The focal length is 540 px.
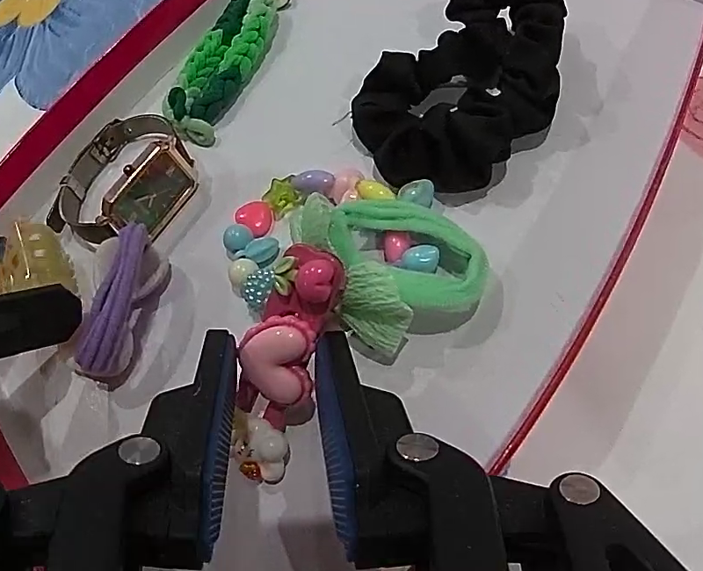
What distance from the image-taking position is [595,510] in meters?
0.07

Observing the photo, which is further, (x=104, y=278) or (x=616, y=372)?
(x=104, y=278)

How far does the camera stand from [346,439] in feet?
0.29

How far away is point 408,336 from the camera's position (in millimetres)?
142

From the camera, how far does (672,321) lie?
0.12 metres

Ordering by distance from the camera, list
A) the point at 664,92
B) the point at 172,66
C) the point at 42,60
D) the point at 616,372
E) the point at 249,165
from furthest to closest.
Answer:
the point at 42,60 → the point at 172,66 → the point at 249,165 → the point at 664,92 → the point at 616,372

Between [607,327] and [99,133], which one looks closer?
[607,327]

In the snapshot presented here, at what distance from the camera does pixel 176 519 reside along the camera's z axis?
7.2 cm

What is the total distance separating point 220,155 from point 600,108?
13.5 cm

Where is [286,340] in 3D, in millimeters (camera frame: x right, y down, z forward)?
(-15, 13, 127)

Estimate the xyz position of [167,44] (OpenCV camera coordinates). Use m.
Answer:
(-0.081, -0.107, 0.215)

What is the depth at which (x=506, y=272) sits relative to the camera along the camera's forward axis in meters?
0.14

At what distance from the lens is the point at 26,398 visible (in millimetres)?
162

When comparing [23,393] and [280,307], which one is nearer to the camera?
[280,307]

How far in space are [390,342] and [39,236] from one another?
12.7cm

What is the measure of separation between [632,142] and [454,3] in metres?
0.08

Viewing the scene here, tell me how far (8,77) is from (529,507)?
31.5cm

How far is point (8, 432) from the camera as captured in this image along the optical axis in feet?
0.52

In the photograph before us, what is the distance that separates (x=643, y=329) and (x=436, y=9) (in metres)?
0.14

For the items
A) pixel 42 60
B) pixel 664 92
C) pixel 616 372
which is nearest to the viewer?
pixel 616 372

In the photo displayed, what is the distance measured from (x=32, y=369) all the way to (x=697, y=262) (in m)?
0.21

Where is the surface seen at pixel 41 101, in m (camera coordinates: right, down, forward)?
(-0.151, -0.088, 0.223)

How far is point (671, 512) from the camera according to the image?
0.11 meters
